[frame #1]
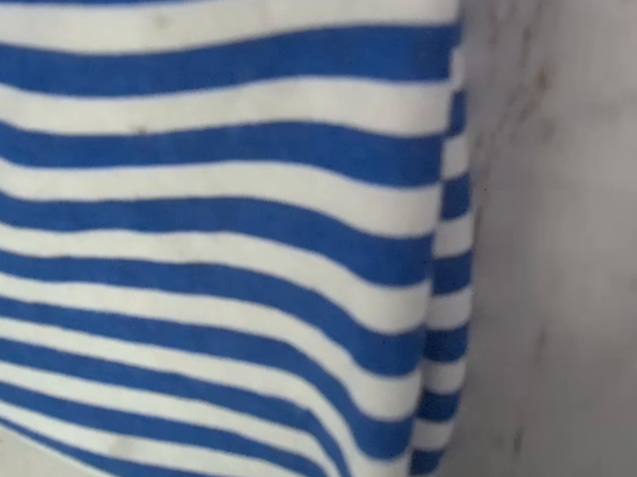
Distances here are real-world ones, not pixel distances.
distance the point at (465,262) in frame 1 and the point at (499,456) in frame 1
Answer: Approximately 27 mm.
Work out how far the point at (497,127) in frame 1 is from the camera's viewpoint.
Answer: Approximately 73 mm.
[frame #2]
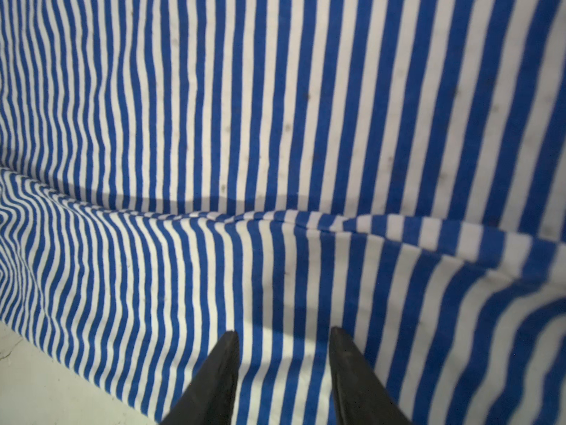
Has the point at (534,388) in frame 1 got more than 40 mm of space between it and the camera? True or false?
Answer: True.
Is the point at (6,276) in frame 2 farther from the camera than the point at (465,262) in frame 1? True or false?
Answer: True.
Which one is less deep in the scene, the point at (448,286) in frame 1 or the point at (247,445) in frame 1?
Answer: The point at (448,286) in frame 1.
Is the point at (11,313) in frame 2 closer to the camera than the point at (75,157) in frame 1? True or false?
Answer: False.
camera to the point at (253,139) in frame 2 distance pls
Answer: Approximately 101 mm.
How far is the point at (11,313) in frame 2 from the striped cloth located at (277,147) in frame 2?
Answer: Approximately 262 mm.
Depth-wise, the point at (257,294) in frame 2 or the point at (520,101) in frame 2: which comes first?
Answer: The point at (520,101) in frame 2.
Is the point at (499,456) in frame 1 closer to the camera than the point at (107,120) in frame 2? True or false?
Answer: True.
